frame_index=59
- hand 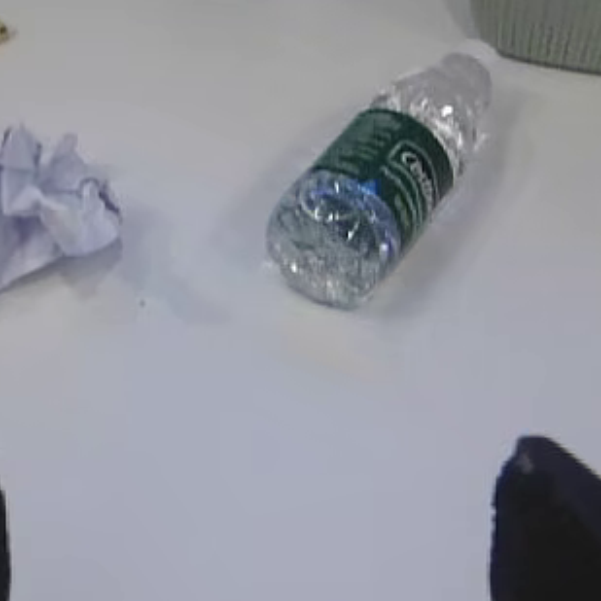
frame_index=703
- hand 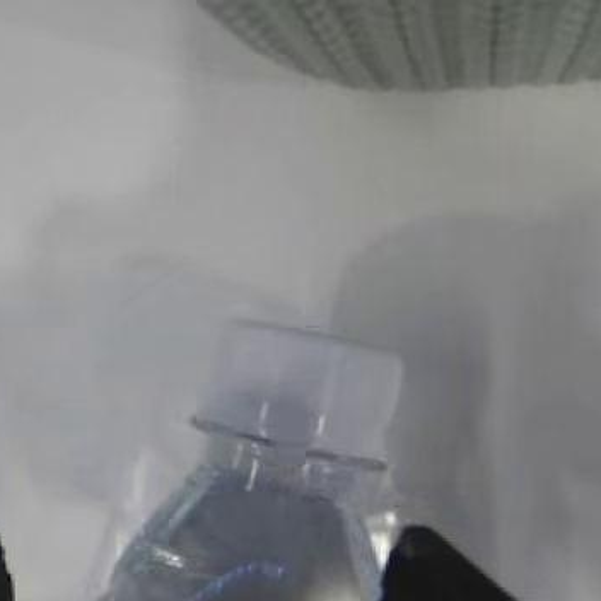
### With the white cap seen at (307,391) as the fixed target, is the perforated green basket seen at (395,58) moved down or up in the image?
down

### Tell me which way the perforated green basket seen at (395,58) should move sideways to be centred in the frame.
left

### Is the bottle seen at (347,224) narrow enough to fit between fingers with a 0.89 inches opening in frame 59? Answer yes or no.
no

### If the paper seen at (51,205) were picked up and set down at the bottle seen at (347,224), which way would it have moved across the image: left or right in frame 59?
right

